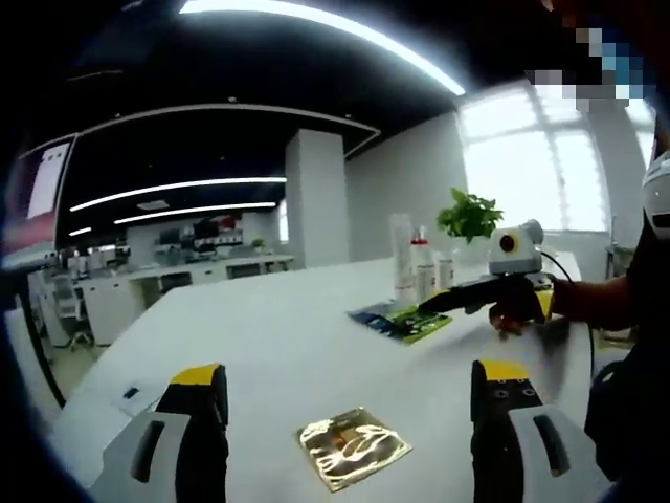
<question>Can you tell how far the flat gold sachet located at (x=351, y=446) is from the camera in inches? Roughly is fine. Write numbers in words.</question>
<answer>Five inches.</answer>
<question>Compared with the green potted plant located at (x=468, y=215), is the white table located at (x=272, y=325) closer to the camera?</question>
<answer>Yes.</answer>
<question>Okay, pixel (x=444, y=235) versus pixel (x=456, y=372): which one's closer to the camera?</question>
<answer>Pixel (x=456, y=372).</answer>
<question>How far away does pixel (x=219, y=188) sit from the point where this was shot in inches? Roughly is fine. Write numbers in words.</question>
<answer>One hundred eighty-four inches.</answer>
